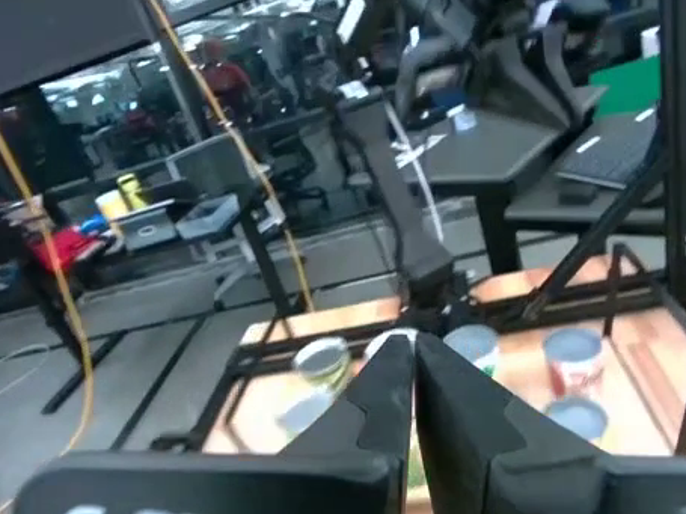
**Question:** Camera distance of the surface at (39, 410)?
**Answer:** 305 cm.

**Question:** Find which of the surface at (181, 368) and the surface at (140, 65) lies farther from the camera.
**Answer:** The surface at (140, 65).

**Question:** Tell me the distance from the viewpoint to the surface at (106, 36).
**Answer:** 369 cm.

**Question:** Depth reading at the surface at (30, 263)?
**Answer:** 244 cm.

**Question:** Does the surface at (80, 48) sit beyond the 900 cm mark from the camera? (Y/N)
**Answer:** N.

